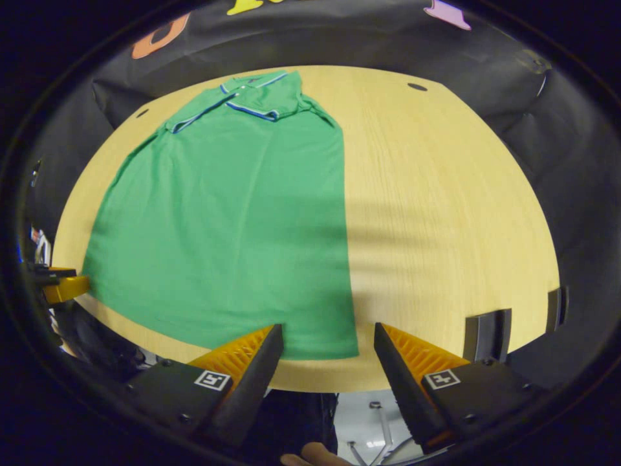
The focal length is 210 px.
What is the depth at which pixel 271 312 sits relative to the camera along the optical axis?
158mm

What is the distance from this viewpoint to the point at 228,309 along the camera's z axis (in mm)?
159

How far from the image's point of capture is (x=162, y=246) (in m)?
0.18

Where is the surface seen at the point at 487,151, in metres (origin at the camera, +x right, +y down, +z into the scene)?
(0.309, -0.170, 0.240)

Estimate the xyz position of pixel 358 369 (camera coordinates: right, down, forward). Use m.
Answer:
(0.038, 0.130, 0.135)

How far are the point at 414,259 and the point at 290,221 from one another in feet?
0.40

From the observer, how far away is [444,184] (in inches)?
8.20

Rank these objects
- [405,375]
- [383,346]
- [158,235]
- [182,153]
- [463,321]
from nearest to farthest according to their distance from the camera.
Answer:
[405,375], [383,346], [463,321], [158,235], [182,153]

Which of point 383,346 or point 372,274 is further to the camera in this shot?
point 372,274

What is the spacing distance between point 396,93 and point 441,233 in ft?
1.22

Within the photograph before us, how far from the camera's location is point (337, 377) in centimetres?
13.4

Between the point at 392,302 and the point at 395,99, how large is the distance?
1.339ft

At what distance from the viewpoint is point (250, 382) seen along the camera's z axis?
0.232 feet

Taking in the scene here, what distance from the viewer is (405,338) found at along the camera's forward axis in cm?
10.8

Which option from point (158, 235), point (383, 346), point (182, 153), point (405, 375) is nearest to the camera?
point (405, 375)

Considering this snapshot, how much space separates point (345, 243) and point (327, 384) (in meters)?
0.14

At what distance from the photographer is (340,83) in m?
0.34

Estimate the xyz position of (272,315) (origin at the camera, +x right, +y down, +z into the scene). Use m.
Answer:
(-0.033, 0.077, 0.157)

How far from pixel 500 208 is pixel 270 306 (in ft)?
1.02

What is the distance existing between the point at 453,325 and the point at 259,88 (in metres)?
0.56

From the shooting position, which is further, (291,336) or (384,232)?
(384,232)

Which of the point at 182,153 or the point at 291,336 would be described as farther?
the point at 182,153

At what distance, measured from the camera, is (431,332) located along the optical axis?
0.468 ft
